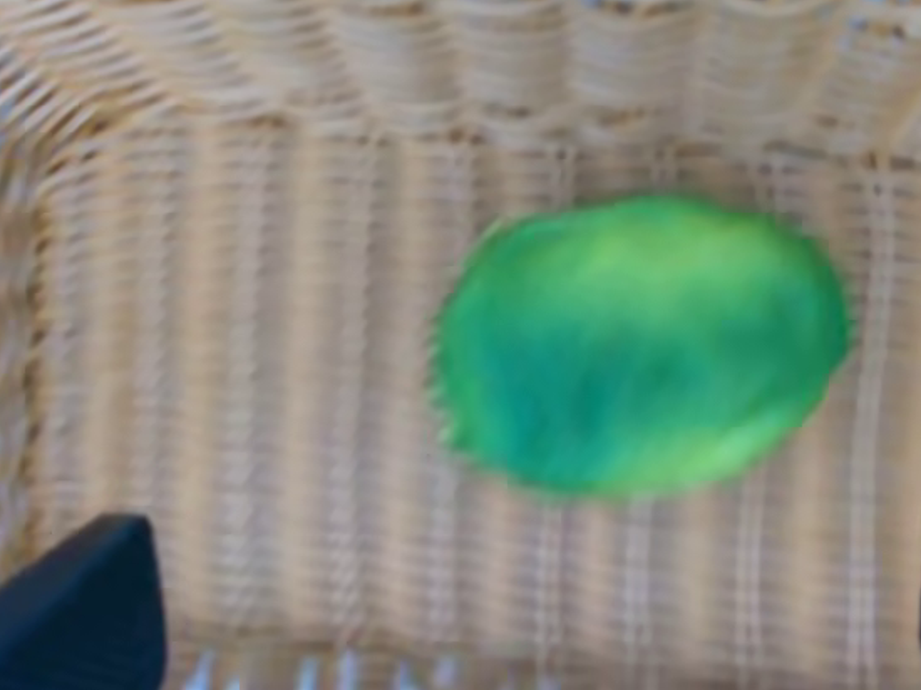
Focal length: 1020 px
Along the tool axis, the light tan basket seen at (x=225, y=396) sits beyond the tool tip by 5.0 inches.
The green lime-like fruit seen at (x=642, y=345) is located 3.4 inches from the end effector's fingertips.
To center on the light tan basket seen at (x=225, y=396), the arm must translate left.
